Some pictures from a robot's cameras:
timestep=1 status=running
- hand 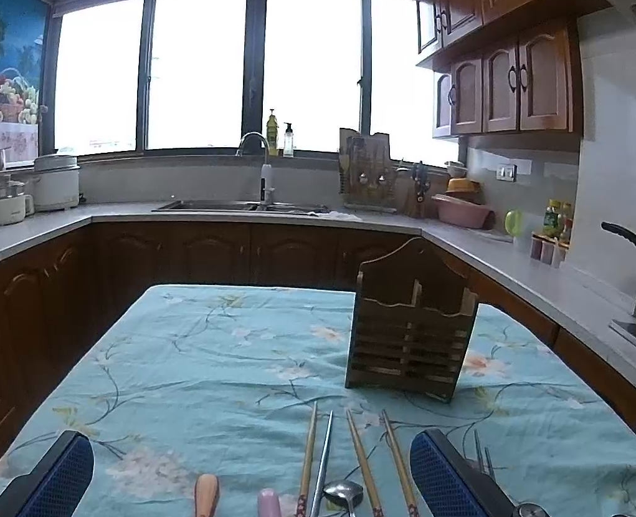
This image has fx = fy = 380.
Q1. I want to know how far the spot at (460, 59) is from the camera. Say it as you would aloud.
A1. One hundred eighty-two centimetres

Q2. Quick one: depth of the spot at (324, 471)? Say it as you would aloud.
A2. Twenty-six centimetres

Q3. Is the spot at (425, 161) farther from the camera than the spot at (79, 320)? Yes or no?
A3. Yes

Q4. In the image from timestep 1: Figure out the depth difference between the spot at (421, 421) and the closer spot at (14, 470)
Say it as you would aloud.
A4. Fifteen centimetres

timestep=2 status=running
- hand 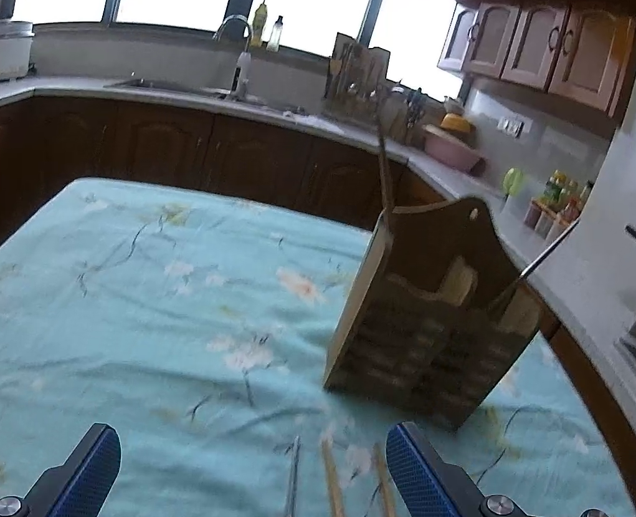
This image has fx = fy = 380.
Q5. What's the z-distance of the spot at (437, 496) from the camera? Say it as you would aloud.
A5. Eight centimetres

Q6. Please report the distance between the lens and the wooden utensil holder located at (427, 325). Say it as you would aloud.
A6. Twenty-seven centimetres

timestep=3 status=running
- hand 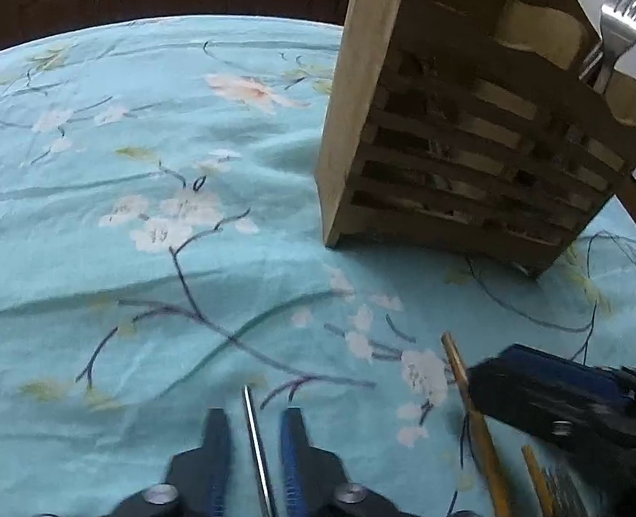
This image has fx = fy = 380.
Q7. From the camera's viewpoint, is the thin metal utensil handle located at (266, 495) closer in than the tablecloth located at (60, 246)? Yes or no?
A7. Yes

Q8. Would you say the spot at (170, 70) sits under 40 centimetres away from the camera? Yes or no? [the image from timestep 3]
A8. Yes

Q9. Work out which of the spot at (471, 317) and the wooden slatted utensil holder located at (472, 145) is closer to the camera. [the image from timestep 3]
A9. The wooden slatted utensil holder located at (472, 145)

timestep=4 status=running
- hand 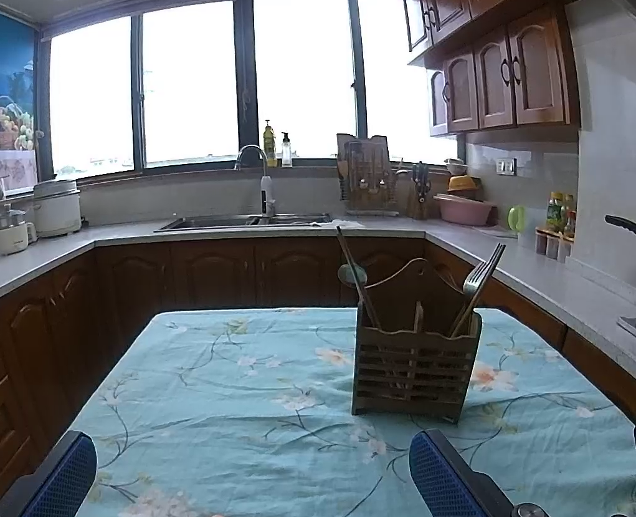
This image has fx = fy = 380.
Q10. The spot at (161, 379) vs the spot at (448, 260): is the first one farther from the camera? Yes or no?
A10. No

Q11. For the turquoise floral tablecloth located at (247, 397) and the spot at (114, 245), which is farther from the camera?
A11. The spot at (114, 245)

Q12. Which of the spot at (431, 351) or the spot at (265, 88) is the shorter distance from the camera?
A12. The spot at (431, 351)

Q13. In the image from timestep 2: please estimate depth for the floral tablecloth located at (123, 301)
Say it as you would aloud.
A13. Thirty-two centimetres

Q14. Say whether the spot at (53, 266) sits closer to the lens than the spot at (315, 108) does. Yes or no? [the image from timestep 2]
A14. Yes

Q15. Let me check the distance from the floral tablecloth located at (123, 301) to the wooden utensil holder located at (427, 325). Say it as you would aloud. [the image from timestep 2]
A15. Twenty-six centimetres

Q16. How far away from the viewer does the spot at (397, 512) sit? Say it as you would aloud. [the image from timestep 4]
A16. Twenty-seven centimetres

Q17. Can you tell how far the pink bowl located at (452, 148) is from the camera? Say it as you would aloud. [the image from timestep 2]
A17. One hundred sixty-six centimetres

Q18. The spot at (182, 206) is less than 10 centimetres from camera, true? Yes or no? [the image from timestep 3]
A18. No

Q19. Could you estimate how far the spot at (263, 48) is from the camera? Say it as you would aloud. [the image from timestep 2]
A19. One hundred sixty-three centimetres

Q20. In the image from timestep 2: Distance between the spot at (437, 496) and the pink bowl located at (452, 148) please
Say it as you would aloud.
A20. One hundred seventy-eight centimetres

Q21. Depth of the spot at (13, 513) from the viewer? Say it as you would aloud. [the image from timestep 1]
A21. Five centimetres

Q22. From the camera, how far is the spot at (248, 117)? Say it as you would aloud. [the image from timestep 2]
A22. One hundred twenty-one centimetres

